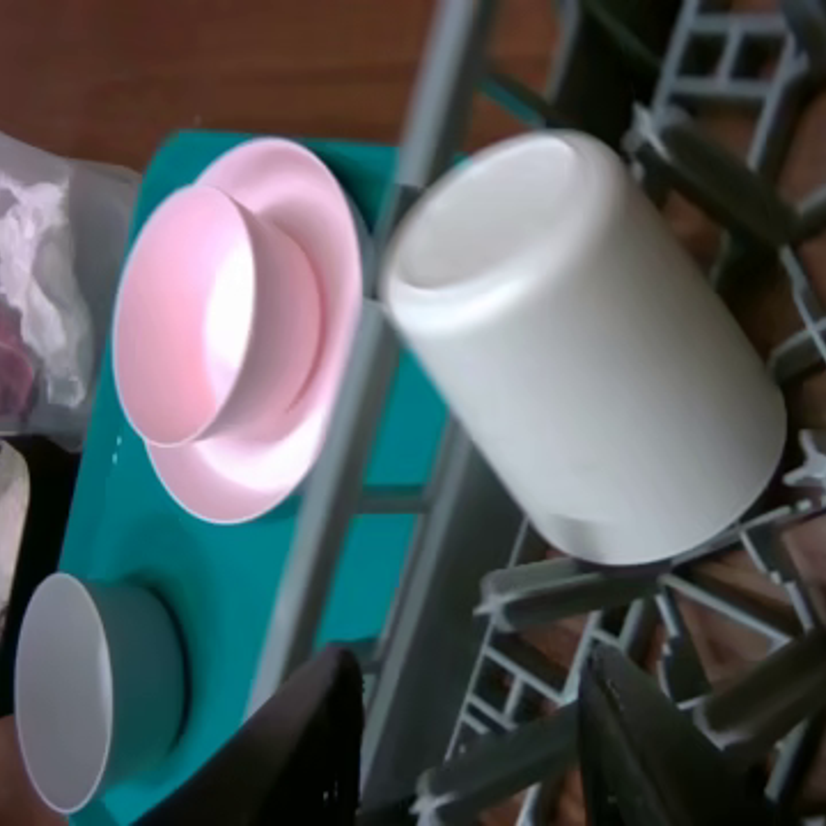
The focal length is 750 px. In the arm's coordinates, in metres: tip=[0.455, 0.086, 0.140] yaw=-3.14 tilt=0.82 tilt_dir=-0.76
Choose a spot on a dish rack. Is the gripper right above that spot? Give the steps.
Dish rack: at (664, 60)
Where the gripper would land: (781, 579)
Gap right in the image ≈ -0.032 m
Gap up in the image ≈ 0.164 m
Image right, in the arm's axes = (cos(yaw), sin(yaw)) = (cos(-3.14), sin(-3.14)) = (-1.000, -0.002)
Image up, in the arm's axes = (-sin(yaw), cos(yaw)) = (0.002, -1.000)
Move = gap right · image right + gap up · image up = -0.032 · (-1.000, -0.002) + 0.164 · (0.002, -1.000) = (0.032, -0.164) m
Goal = tip + move = (0.455, 0.086) + (0.032, -0.164) = (0.487, -0.078) m
Length of the move = √(0.032² + (-0.164)²) = 0.167 m
Lined up (within 0.02 m)? 0.167 ≥ 0.02, so no
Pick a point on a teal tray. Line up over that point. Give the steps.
Teal tray: at (209, 565)
Where the gripper would land: (781, 579)
Gap right in the image ≈ -0.293 m
Gap up in the image ≈ -0.019 m
Image right, in the arm's axes = (cos(yaw), sin(yaw)) = (cos(-3.14), sin(-3.14)) = (-1.000, -0.002)
Image up, in the arm's axes = (-sin(yaw), cos(yaw)) = (0.002, -1.000)
Move = gap right · image right + gap up · image up = -0.293 · (-1.000, -0.002) + (-0.019) · (0.002, -1.000) = (0.293, 0.020) m
Goal = tip + move = (0.455, 0.086) + (0.293, 0.020) = (0.748, 0.106) m
Length of the move = √(0.293² + 0.020²) = 0.294 m
Lined up already (within 0.02 m)? 0.294 ≥ 0.02, so no
